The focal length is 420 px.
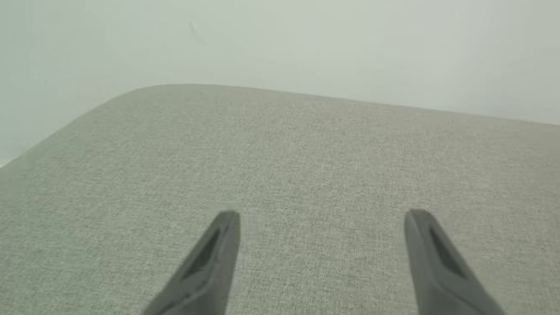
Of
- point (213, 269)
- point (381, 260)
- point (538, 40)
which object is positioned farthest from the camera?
point (538, 40)

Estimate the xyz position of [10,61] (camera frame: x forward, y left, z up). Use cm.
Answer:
(76.5, 46.4, 16.4)

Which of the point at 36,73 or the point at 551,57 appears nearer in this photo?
the point at 551,57

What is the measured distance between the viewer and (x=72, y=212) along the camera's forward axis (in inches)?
11.37

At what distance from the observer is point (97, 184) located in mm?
317

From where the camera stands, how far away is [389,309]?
0.666ft

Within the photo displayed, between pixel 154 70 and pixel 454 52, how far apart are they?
0.467 meters

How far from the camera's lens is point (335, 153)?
341 mm

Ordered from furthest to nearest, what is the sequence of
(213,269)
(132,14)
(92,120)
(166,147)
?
1. (132,14)
2. (92,120)
3. (166,147)
4. (213,269)

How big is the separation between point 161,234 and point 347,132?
0.195 meters

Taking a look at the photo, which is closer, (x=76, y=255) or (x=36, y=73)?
(x=76, y=255)

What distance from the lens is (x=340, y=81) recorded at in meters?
0.640

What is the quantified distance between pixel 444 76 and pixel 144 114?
418 mm

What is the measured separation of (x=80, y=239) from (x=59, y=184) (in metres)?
0.078

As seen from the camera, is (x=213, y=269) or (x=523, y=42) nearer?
(x=213, y=269)

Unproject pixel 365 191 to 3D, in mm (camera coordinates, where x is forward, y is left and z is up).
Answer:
(289, -62, -24)

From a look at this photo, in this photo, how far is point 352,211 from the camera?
0.889 ft

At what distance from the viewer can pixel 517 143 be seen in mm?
364

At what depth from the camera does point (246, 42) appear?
652 mm

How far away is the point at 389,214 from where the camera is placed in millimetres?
266

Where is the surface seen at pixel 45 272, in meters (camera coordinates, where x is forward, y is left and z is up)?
(0.241, 0.136, -0.067)

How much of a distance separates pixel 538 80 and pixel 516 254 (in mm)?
441

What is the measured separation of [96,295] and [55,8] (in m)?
0.622
